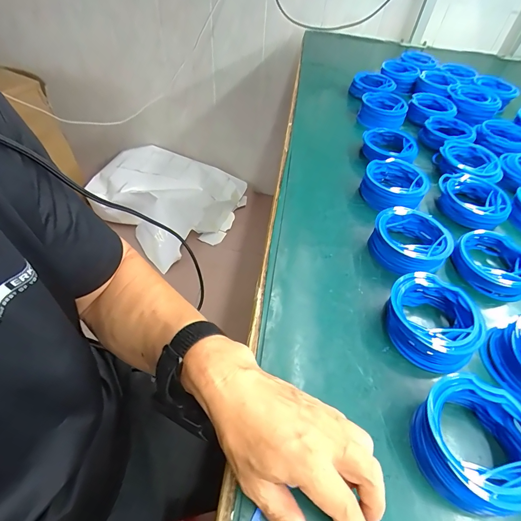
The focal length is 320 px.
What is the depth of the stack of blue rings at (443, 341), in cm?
36.4
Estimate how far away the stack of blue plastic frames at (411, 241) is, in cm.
44.5
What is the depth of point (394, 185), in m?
0.513
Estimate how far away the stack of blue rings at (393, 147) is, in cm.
60.6
